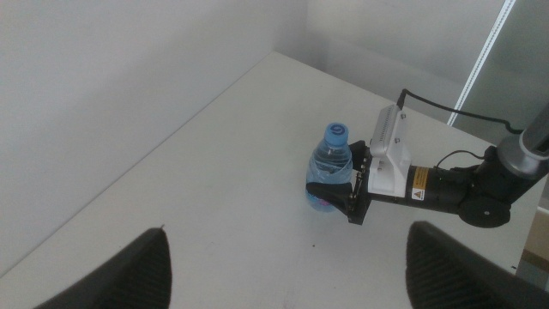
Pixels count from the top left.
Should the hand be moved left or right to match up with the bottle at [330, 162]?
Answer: Right
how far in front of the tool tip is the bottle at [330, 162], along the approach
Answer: 15.2 inches
